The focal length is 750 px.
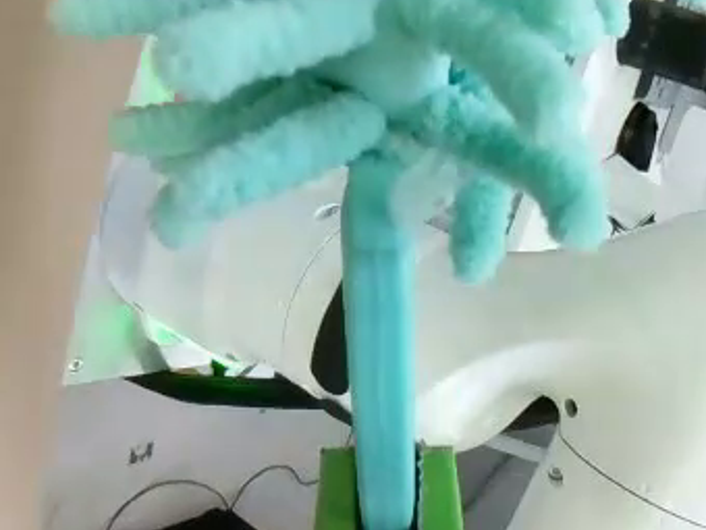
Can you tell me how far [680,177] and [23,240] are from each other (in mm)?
619

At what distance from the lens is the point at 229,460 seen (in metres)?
2.051

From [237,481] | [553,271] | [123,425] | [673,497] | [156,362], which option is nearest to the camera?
[673,497]

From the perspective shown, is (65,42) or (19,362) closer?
(65,42)

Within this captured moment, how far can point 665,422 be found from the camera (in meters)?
0.287

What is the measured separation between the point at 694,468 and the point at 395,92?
249 mm

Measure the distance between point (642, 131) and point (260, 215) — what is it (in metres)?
0.588

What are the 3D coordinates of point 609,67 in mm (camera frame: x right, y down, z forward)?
(259, -204, 723)

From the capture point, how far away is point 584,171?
0.319 ft

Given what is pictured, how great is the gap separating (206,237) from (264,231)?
37 mm

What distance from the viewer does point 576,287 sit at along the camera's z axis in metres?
0.314

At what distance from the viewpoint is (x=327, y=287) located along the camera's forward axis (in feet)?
1.229

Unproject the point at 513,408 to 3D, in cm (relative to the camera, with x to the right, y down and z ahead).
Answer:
(7.5, 6.6, 34.0)

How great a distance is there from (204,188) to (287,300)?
0.286 metres

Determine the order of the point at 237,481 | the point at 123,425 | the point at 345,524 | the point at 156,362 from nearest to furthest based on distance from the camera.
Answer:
the point at 345,524
the point at 156,362
the point at 123,425
the point at 237,481

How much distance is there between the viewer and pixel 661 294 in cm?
29.0

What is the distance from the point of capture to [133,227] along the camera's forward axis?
43.7cm

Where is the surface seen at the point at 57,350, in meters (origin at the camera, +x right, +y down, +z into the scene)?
(-0.115, 0.032, 0.278)

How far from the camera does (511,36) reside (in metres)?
0.091

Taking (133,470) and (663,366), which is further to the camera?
(133,470)

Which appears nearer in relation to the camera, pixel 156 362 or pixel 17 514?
pixel 17 514

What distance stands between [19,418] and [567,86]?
0.255 m

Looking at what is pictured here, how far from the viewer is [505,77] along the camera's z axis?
9.1 cm
